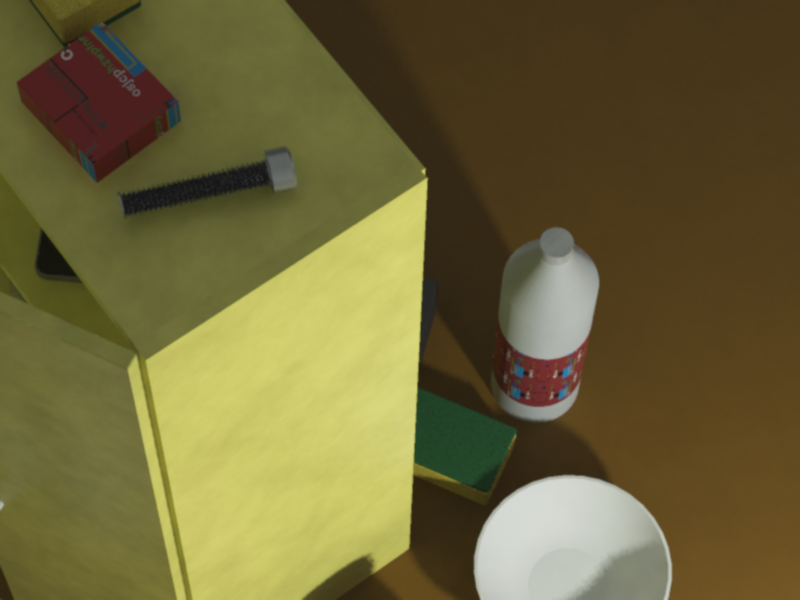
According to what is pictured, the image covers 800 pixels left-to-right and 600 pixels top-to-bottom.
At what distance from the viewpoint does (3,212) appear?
1.972 m

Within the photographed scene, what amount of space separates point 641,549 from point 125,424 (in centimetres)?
77.0

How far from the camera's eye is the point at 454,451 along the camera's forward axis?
239.8 centimetres

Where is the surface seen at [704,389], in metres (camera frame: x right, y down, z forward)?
(0.304, 0.089, 2.473)

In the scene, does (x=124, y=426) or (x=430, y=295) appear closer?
(x=124, y=426)

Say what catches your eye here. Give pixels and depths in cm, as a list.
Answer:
- box [99, 101]: 169.7 cm
- bottle [543, 327]: 225.2 cm

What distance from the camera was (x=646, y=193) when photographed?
8.417ft

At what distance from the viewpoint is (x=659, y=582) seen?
2.340 m

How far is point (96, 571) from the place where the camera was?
212.0cm

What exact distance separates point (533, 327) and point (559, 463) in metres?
0.228

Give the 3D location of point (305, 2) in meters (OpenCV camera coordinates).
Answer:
(-0.101, -0.319, 2.659)

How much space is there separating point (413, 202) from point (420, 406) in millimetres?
712

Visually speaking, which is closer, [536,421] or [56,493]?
[56,493]

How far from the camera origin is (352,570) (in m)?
2.334

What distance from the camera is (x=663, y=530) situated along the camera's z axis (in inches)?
94.82

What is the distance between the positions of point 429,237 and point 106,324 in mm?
667

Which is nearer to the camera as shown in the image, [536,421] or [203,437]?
[203,437]

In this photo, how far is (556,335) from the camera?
2.267 m
